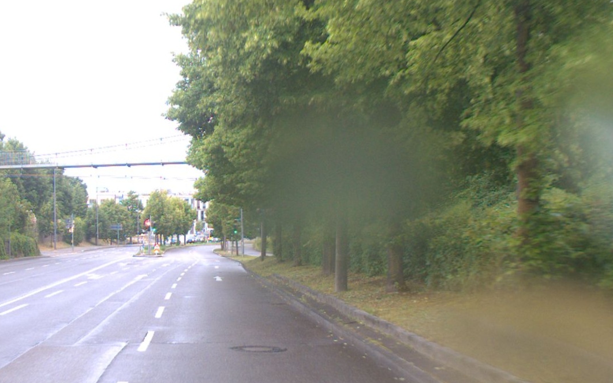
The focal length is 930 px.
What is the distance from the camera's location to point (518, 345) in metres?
10.6

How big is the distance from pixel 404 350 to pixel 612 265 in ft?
9.40

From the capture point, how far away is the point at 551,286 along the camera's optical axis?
37.5 feet

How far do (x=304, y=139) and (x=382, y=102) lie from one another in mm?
11453

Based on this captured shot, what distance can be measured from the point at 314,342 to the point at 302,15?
16.0ft

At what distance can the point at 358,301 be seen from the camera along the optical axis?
1869cm

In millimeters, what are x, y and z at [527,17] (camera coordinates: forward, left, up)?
(11476, -2631, 1975)

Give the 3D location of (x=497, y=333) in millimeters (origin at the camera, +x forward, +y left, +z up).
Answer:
(11682, -2360, -1683)

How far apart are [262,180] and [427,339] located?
111ft

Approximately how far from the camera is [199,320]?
59.7 ft

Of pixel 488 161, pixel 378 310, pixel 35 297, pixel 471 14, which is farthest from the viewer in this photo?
pixel 35 297

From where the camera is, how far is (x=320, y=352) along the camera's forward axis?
13365 millimetres

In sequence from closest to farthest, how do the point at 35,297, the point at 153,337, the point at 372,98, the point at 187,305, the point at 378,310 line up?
1. the point at 153,337
2. the point at 378,310
3. the point at 372,98
4. the point at 187,305
5. the point at 35,297

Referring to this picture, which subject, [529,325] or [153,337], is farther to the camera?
[153,337]

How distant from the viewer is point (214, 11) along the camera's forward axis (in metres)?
11.6

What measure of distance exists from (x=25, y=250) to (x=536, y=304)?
62999mm

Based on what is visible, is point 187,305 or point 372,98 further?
point 187,305

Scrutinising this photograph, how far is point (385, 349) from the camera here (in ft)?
41.0

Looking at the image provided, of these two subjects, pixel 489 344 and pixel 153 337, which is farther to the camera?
pixel 153 337

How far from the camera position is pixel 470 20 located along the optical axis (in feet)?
42.7

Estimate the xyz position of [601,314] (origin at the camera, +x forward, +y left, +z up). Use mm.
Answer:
(11476, -3557, -1419)

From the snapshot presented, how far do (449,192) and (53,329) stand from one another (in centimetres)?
2945

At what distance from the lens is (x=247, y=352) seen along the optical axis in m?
13.1
